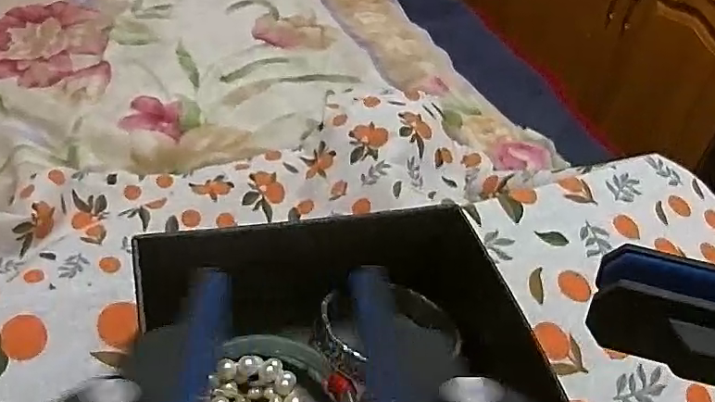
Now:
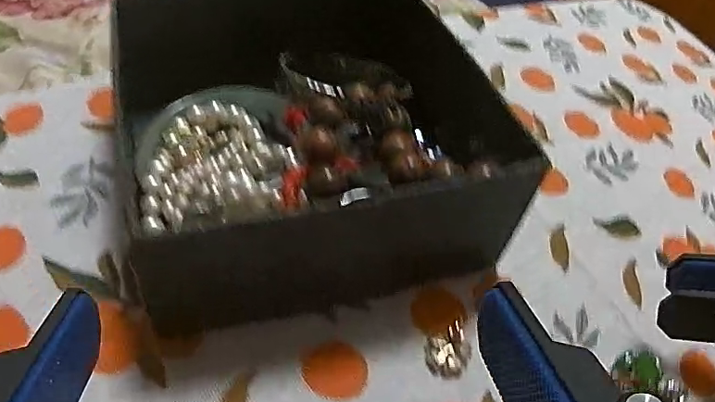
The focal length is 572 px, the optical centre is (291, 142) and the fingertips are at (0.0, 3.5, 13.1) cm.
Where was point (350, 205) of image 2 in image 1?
out of view
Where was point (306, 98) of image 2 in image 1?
[351, 366]
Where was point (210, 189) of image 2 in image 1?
out of view
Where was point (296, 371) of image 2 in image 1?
out of view
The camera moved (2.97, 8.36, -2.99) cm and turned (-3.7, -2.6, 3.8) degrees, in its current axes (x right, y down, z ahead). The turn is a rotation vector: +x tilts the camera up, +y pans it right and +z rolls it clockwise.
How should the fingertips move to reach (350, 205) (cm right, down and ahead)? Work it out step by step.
In image 1: out of view, so can't triangulate
Depth ~ 14.9 cm
Right of the camera = (x - centre x) * depth / focal length = (350 - 291) * 14.9 / 572 = 1.5 cm
Down from the camera = (y - centre y) * depth / focal length = (205 - 142) * 14.9 / 572 = 1.6 cm
From the fingertips = (right, down, depth) - fingertips = (1.5, 1.6, 14.9) - (0.0, 3.5, 13.1) = (1.5, -1.9, 1.8) cm
If I closed now, would that point be between the fingertips? no
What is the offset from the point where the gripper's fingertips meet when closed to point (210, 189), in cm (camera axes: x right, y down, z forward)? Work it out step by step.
In image 1: out of view, so can't triangulate
Depth ~ 19.6 cm
Right of the camera = (x - centre x) * depth / focal length = (210 - 291) * 19.6 / 572 = -2.8 cm
Down from the camera = (y - centre y) * depth / focal length = (189 - 142) * 19.6 / 572 = 1.6 cm
From the fingertips = (right, down, depth) - fingertips = (-2.8, 1.6, 19.6) - (0.0, 3.5, 13.1) = (-2.8, -1.9, 6.5) cm
If I closed now, would that point be between the fingertips? no
